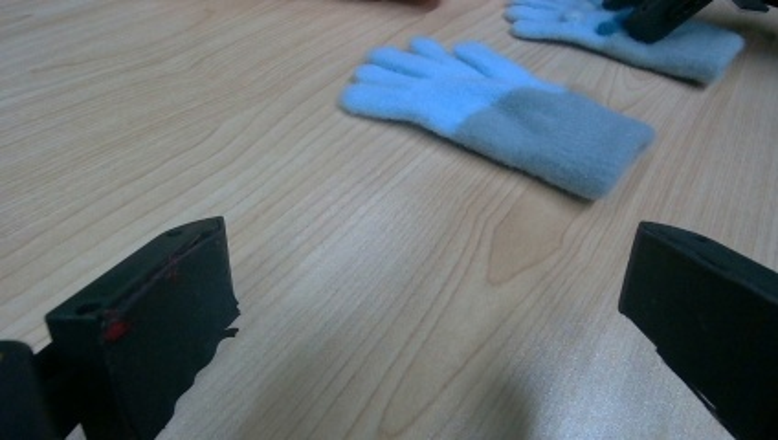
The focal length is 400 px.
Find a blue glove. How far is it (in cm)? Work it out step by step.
Position in the image: (463, 94)
Opposite edges: (368, 61), (635, 158)
Size in pixels = √((635 - 368)² + (158 - 61)²) = 284 px
True size ≈ 12.9 cm
Distance = focal length × true size / size in pixels = 400 × 12.9 / 284 = 18.2 cm
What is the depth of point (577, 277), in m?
0.135
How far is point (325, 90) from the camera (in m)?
0.192
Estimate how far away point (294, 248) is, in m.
0.134
